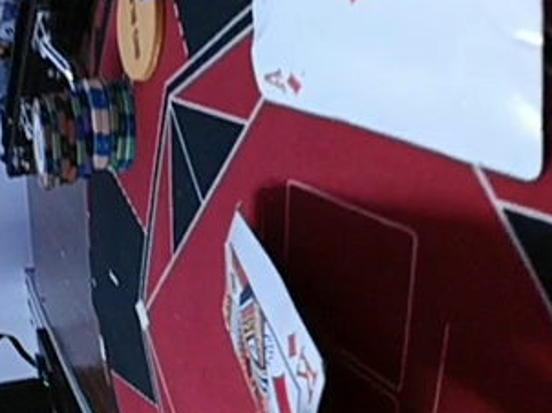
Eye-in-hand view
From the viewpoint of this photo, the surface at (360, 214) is 126 millimeters away.
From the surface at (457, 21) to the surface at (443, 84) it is 11 millimeters.
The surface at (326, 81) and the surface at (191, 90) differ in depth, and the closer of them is the surface at (326, 81).
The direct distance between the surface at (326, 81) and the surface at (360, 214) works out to 28 millimeters.
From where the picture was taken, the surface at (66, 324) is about 497 millimeters away.
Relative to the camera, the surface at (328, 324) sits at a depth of 142 millimeters.
